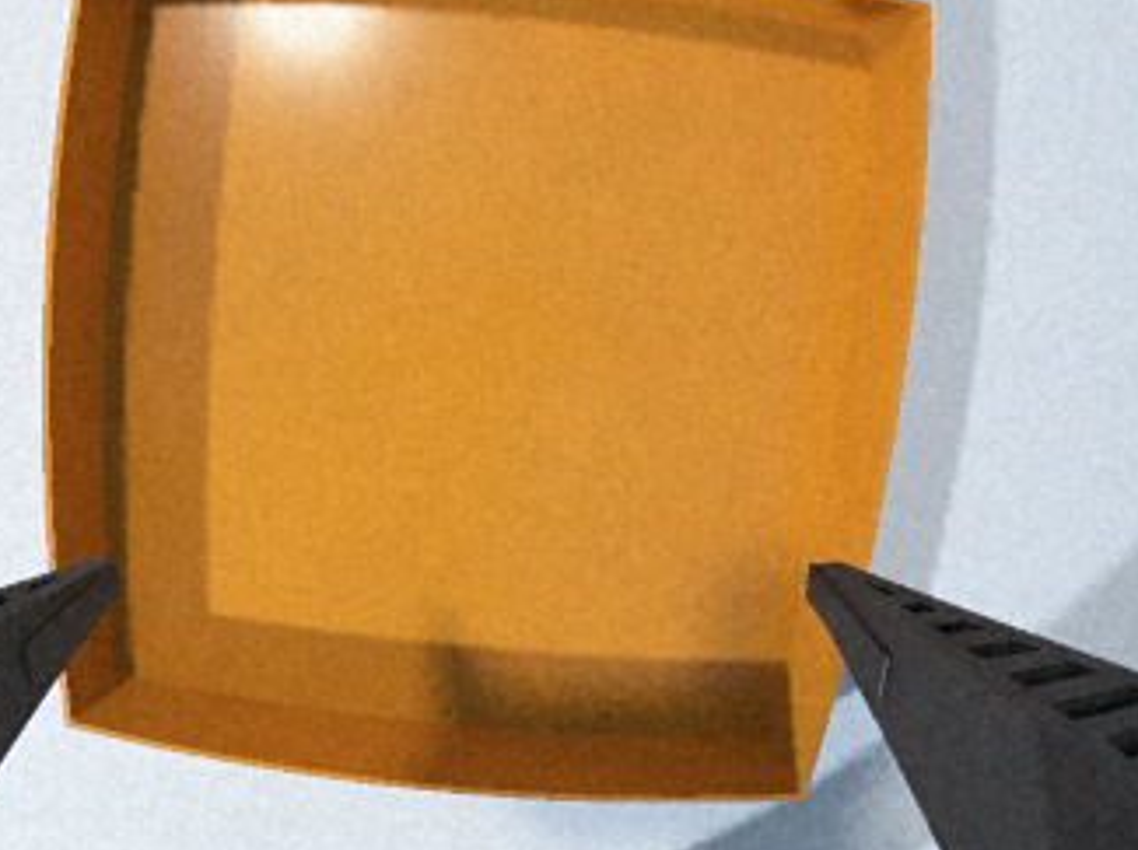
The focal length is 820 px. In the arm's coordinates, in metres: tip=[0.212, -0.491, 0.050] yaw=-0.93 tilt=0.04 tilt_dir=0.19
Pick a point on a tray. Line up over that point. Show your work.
Tray: at (474, 351)
Spot straight below the gripper: (477, 402)
Gap right in the image ~ -0.001 m
Gap up in the image ~ 0.016 m
Image right, in the arm's axes = (cos(yaw), sin(yaw)) = (cos(-0.93), sin(-0.93)) = (0.598, -0.802)
Image up, in the arm's axes = (-sin(yaw), cos(yaw)) = (0.802, 0.598)
Move = gap right * image right + gap up * image up = -0.001 * (0.598, -0.802) + 0.016 * (0.802, 0.598) = (0.012, 0.010) m
Target = tip + move = (0.212, -0.491) + (0.012, 0.010) = (0.224, -0.481) m
Length of the move = sqrt(0.012**2 + 0.010**2) = 0.016 m
Lined up before the move (within 0.02 m)? 0.016 < 0.02, so yes
